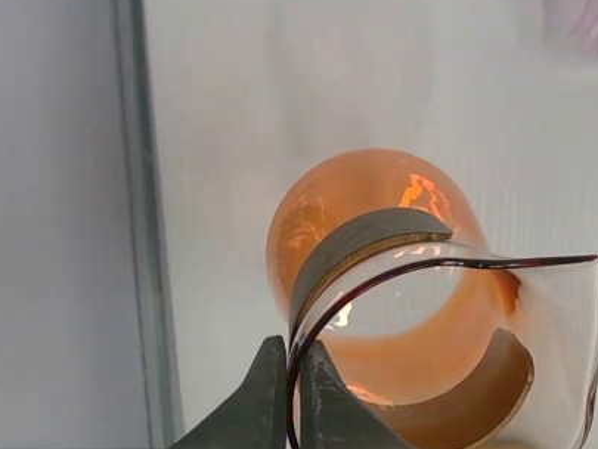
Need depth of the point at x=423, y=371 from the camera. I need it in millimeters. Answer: 192 millimeters.
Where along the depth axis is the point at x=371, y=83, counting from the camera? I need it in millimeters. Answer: Estimated at 325 millimeters.
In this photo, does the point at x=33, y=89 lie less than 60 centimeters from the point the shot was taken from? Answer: Yes.
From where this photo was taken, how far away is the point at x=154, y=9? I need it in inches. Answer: Depth: 13.7 inches.
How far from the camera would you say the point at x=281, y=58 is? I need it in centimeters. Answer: 33.4 centimeters from the camera.
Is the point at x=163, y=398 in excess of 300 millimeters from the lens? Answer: Yes.
